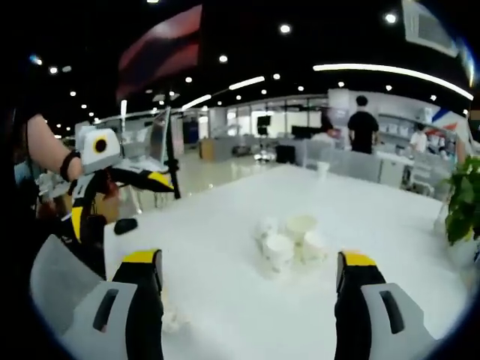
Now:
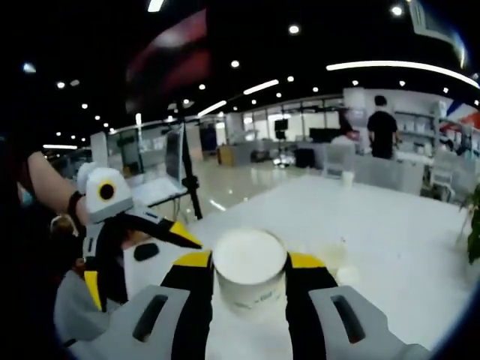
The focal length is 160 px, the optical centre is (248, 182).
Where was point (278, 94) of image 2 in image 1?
[263, 91]
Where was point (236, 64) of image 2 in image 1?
[224, 59]
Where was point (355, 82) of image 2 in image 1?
[340, 84]
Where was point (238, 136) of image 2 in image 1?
[221, 131]
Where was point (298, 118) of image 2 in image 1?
[282, 115]
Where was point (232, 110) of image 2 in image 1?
[216, 105]
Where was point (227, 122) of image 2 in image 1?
[210, 116]
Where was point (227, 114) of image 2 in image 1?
[211, 108]
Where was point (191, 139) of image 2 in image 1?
[174, 130]
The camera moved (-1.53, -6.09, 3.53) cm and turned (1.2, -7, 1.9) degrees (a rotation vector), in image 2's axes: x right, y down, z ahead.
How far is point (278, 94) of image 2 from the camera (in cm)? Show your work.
In image 1: (263, 91)
Lens distortion: too large to triangulate
Depth ≈ 501.5 cm
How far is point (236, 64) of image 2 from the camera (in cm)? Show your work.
In image 1: (224, 59)
Lens distortion: too large to triangulate
Depth ≈ 247.7 cm
